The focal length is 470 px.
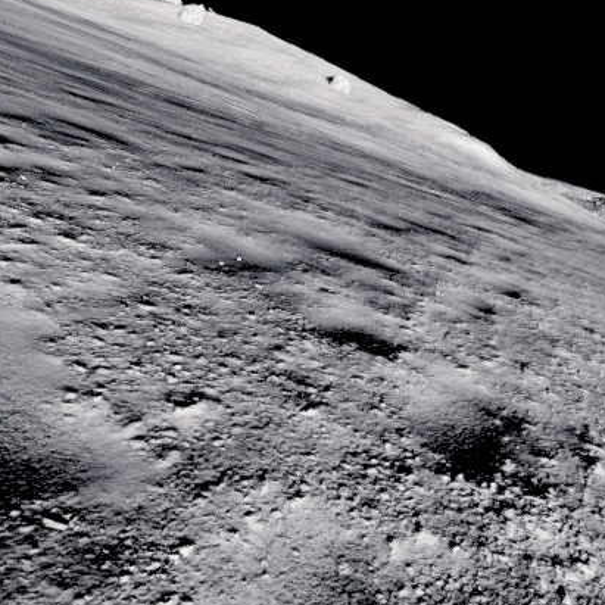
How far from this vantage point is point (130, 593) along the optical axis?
54.0 inches

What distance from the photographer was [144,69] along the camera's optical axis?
22488mm

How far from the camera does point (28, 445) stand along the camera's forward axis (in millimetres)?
1674

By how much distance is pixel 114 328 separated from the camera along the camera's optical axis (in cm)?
242

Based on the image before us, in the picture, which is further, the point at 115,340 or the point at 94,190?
the point at 94,190

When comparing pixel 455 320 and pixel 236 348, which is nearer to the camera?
pixel 236 348

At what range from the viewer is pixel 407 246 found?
646 cm

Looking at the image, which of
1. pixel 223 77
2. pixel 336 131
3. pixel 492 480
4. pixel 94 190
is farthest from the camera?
pixel 223 77

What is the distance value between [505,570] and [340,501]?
0.67 meters

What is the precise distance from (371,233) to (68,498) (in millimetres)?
5414

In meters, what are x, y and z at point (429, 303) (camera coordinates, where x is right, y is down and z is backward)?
(1.22, -0.01, -4.45)

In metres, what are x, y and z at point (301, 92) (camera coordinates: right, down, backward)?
(-0.12, -27.60, -58.72)

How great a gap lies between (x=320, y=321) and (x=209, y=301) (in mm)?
761

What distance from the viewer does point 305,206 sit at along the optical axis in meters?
6.56

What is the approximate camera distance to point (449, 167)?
44.6 meters

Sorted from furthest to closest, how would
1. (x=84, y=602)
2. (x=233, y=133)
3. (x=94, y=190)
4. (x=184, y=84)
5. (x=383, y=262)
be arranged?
(x=184, y=84) > (x=233, y=133) > (x=383, y=262) > (x=94, y=190) > (x=84, y=602)

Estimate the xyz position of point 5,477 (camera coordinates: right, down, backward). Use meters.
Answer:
(-0.87, 0.50, -1.55)

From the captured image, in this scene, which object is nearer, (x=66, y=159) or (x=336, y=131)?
(x=66, y=159)

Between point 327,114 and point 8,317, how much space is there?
168 ft

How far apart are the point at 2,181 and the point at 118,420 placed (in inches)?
107

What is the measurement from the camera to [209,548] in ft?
5.10

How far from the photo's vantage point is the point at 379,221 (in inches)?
294

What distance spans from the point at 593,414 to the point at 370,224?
427 centimetres
